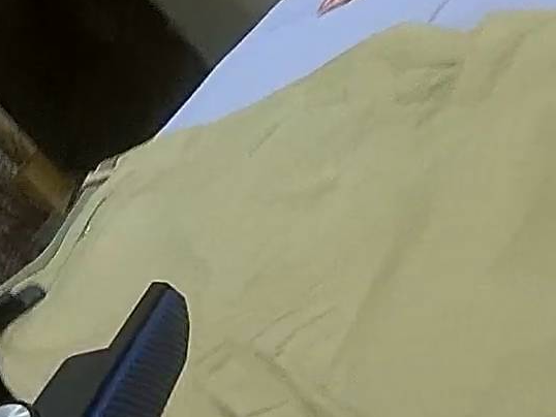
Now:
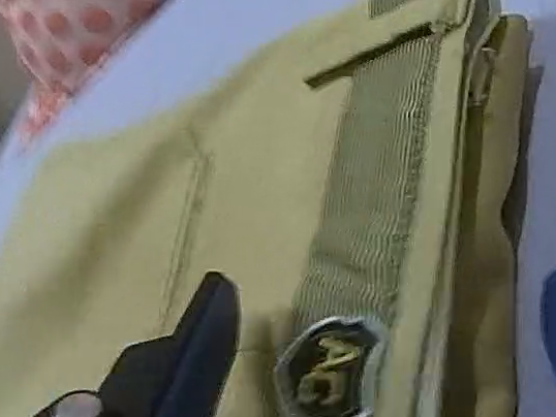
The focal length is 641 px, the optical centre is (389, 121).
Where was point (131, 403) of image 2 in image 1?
on the gripper
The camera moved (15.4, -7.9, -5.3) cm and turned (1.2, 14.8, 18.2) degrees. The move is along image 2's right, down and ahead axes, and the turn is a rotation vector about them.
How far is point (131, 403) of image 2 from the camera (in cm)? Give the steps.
Match in image 1: it moves with the camera, so can't triangulate
Estimated depth ~ 7.6 cm
